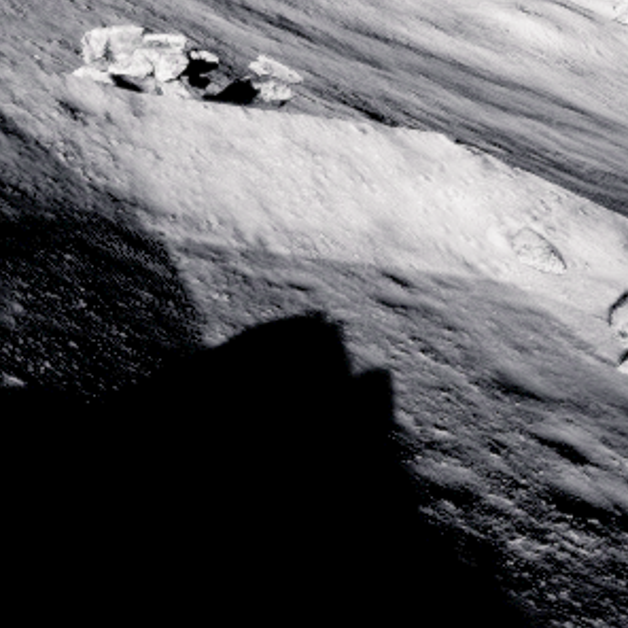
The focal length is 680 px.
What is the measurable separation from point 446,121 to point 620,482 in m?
46.2

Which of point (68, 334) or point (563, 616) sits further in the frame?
point (68, 334)

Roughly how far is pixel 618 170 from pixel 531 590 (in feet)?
187

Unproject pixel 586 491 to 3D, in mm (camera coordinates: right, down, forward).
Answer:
(2688, 1789, 6768)

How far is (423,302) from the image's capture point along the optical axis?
33.4 feet

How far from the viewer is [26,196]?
27.6 feet

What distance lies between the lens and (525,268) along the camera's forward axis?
12.4 metres

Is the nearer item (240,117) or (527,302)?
(527,302)

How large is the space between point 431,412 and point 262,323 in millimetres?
2232

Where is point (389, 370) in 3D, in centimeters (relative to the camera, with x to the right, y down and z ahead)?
(85, 69, 792)

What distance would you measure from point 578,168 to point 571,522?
49.3 metres

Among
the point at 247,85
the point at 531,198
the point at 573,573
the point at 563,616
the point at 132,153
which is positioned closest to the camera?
the point at 563,616

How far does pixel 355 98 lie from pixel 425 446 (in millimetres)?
43156

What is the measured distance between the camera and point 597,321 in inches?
447

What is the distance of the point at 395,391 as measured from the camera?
24.6ft

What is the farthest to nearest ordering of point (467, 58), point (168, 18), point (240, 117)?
point (467, 58) → point (168, 18) → point (240, 117)

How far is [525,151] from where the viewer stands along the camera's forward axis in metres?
50.5

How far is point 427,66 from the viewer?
7055cm

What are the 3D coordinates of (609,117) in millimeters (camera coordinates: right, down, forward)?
(32945, -21325, 83434)

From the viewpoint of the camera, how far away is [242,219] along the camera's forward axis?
1058 cm

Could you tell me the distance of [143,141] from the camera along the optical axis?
11119 millimetres

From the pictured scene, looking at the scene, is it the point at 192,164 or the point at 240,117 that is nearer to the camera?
the point at 192,164

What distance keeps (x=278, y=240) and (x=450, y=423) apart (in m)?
4.47
